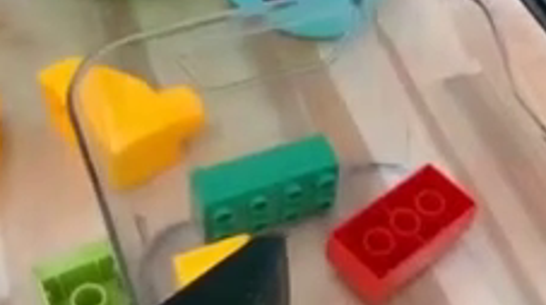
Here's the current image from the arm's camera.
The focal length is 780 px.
Someone directly in front of the camera, looking back at it, wants to face the small red plastic brick at 393,238. Should they turn right or left? Left
If someone viewed this photo upside down, would the green plastic brick at 270,188 look higher than the small red plastic brick at 393,238 to them? No
If this photo were mirrored horizontally, which would appear on the right, the green plastic brick at 270,188 or the small red plastic brick at 393,238? The green plastic brick
